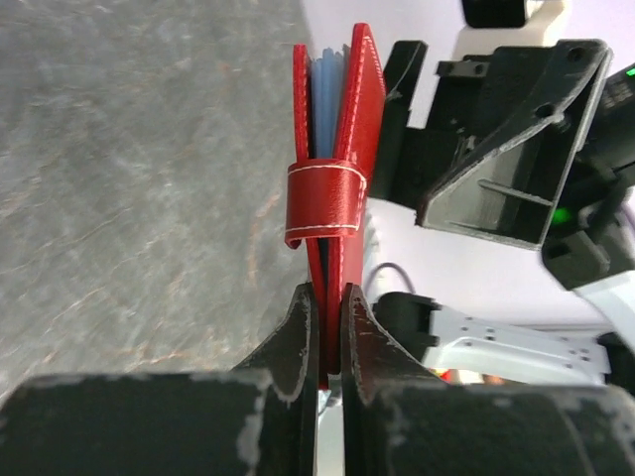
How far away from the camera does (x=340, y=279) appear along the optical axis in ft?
0.398

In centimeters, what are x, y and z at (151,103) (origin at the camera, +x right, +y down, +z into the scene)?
(-13.0, -10.5, 34.2)

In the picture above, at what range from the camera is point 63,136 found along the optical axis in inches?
10.80

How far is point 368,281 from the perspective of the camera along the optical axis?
2.502 ft

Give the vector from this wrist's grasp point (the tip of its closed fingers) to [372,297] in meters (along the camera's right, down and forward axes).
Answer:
(0.096, 0.089, 0.632)

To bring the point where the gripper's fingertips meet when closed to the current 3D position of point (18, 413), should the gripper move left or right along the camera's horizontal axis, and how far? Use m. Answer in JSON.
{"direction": "left", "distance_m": 0.028}

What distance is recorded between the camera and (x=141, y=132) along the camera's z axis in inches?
13.05

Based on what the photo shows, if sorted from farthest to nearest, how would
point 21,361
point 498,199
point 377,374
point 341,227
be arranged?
point 21,361 → point 498,199 → point 341,227 → point 377,374

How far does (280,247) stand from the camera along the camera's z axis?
50.4 cm

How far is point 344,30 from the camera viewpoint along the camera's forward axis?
641 millimetres

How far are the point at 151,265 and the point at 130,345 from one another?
0.060m

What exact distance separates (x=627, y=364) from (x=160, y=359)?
460 mm

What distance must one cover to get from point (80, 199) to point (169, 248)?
8.0cm

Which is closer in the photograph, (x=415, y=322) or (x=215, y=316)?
(x=215, y=316)

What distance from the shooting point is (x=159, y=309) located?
0.332 meters

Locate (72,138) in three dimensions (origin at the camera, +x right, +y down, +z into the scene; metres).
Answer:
(-0.155, -0.063, 0.280)

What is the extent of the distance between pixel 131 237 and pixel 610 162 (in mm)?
331

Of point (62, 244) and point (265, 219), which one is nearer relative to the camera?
point (62, 244)

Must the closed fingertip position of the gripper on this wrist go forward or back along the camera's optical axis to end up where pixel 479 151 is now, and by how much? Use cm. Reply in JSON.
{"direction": "forward", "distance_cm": 3.4}

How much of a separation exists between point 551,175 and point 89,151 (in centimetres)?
28.0

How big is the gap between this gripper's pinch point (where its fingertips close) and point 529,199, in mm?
119

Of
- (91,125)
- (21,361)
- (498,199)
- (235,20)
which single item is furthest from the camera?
(235,20)

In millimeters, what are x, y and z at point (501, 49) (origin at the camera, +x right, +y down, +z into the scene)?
(102, -105, 233)

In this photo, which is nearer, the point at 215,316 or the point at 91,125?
the point at 91,125

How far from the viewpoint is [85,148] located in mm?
288

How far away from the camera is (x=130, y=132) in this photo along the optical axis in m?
0.322

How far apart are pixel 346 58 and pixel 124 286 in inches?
9.62
